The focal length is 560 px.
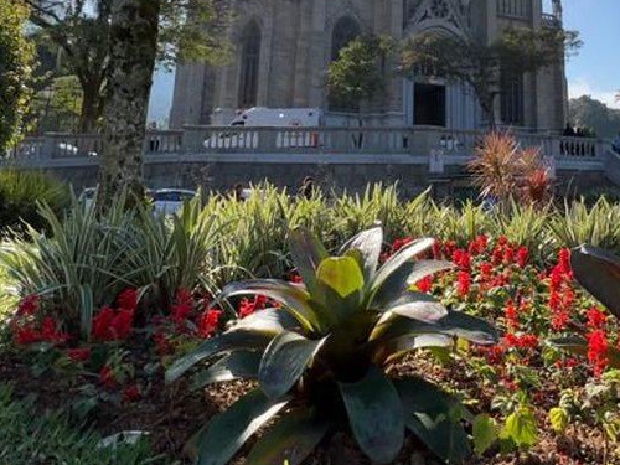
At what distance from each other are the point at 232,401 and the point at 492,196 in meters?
9.99

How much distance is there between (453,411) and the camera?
2.20m

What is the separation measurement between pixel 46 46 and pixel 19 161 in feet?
37.5

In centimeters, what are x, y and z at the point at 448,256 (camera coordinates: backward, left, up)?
(-500, -127, -21)

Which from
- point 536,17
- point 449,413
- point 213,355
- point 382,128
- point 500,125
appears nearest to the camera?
point 449,413

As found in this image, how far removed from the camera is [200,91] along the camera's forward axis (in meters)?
40.0

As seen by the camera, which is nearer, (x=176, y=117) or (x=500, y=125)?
(x=500, y=125)

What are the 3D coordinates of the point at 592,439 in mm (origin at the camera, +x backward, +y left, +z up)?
(-2324, -1210, -884)

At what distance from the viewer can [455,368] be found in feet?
9.76

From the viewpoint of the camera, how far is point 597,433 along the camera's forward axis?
2.37m

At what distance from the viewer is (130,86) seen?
5366 millimetres

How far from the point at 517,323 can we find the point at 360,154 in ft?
53.6

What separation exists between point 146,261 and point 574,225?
420 centimetres

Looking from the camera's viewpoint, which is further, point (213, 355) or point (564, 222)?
point (564, 222)

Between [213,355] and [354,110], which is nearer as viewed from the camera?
[213,355]

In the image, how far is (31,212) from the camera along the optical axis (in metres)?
11.1

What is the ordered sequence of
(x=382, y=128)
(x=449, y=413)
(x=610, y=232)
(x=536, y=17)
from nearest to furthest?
(x=449, y=413) → (x=610, y=232) → (x=382, y=128) → (x=536, y=17)

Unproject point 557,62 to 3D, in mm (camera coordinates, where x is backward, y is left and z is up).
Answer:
(-30395, -14501, 9948)

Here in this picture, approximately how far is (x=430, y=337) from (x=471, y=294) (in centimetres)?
188

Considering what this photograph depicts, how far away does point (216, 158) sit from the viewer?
1988 centimetres

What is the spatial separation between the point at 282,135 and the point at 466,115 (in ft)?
72.0

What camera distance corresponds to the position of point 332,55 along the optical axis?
37.4 meters

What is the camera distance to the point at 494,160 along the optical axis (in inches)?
415
